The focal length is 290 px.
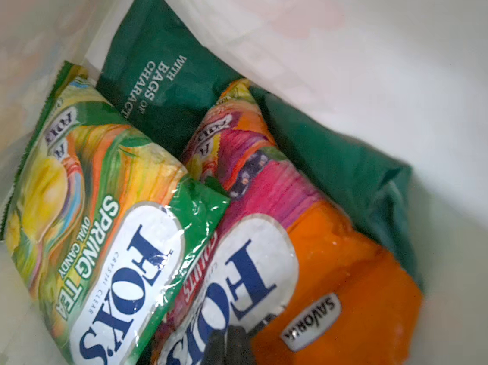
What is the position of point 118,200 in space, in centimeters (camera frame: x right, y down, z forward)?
(-6.1, 0.8, 13.8)

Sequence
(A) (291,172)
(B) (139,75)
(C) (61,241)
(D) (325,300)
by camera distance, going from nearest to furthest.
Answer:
(D) (325,300) → (A) (291,172) → (C) (61,241) → (B) (139,75)

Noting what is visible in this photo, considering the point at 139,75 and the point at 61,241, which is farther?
the point at 139,75

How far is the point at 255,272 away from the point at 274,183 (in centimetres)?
3.5

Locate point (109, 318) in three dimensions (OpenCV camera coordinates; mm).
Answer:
(-66, 62, 139)

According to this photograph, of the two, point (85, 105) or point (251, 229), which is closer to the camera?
point (251, 229)

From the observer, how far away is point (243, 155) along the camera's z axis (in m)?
0.136

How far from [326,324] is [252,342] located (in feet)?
0.085

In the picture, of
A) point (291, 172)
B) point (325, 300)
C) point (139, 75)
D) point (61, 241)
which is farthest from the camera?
point (139, 75)

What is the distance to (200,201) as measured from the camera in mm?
129

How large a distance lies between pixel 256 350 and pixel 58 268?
0.387 feet

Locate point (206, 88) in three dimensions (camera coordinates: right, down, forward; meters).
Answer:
(-0.024, -0.054, 0.175)

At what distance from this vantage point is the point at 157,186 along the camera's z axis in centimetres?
13.3

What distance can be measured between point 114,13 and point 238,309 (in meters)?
0.174

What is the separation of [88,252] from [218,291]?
74 mm

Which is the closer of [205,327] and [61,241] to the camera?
[205,327]

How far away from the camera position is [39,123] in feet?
0.558

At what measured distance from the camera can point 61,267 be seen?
0.152 meters

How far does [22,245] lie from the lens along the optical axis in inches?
6.60

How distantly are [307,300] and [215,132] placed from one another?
8.8 centimetres

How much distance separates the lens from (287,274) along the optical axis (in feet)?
0.351

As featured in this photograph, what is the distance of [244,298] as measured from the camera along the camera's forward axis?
11.1 centimetres

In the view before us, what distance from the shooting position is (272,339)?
103 mm
